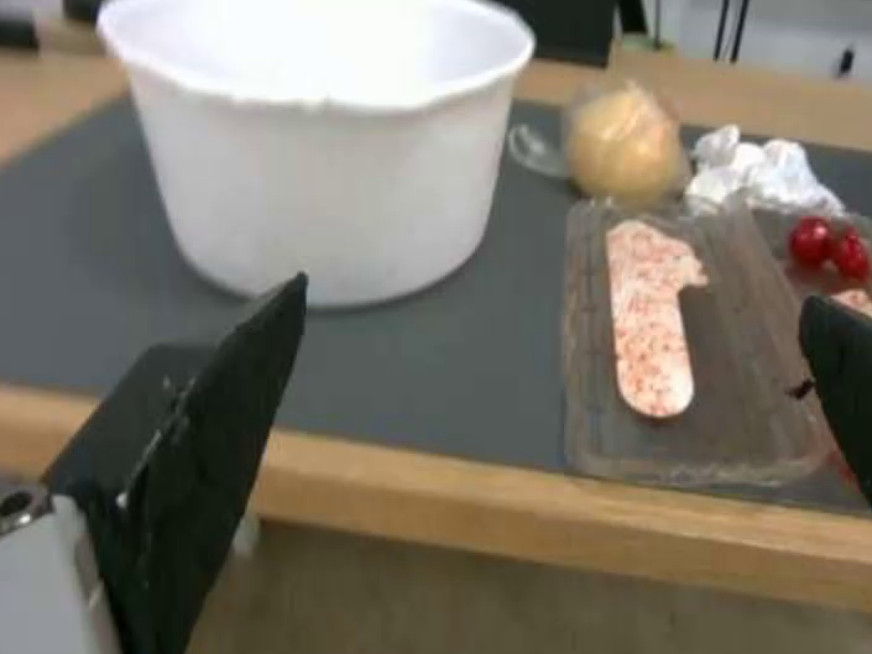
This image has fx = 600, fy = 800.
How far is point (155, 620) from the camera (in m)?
0.07
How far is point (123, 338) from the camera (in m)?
0.27
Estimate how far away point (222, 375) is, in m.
0.09
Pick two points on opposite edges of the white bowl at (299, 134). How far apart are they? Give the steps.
True span ≈ 17.0 cm
Opposite edges: (141, 118), (499, 156)
Span in the image = √((499 - 141)² + (156 - 118)²) = 360 px
